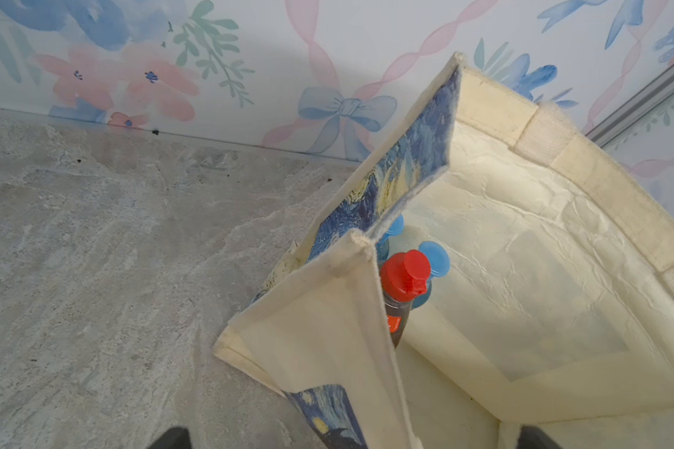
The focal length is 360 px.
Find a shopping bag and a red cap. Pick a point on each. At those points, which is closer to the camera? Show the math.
Shopping bag: at (585, 328), depth: about 34.6 cm
Red cap: at (404, 270), depth: about 23.6 cm
Compare the depths: 23.6 < 34.6
Closer to the camera: red cap
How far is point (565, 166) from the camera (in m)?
0.281
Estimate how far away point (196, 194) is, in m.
0.417
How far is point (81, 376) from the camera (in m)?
0.295
